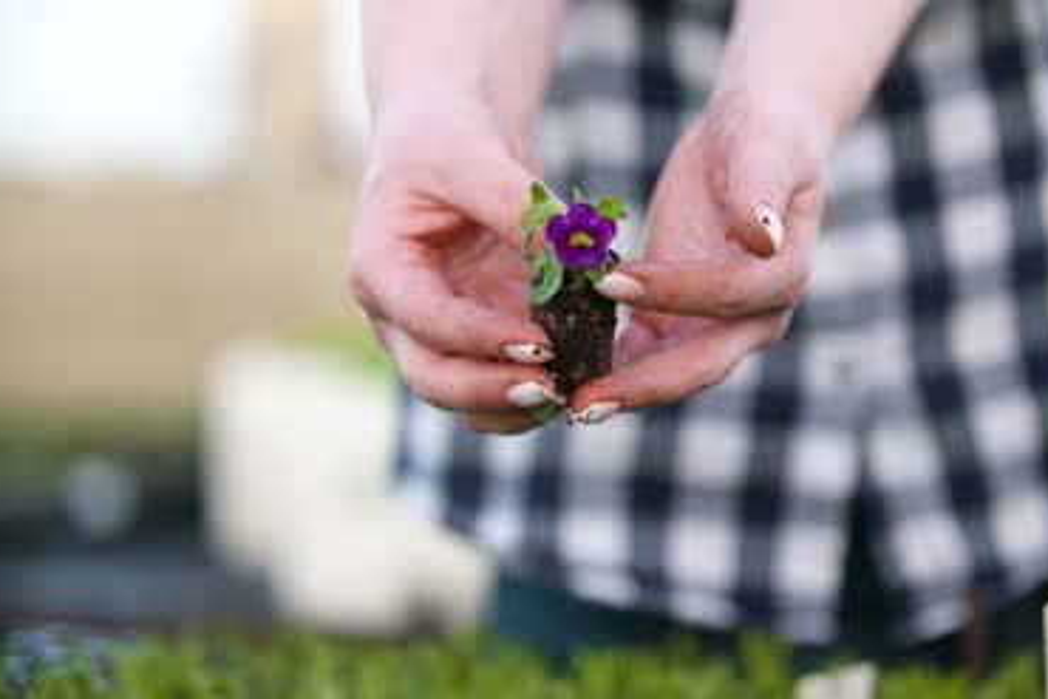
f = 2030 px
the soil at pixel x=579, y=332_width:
2.9 centimetres
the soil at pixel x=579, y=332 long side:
4.3 centimetres
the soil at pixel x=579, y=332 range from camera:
69.7 centimetres
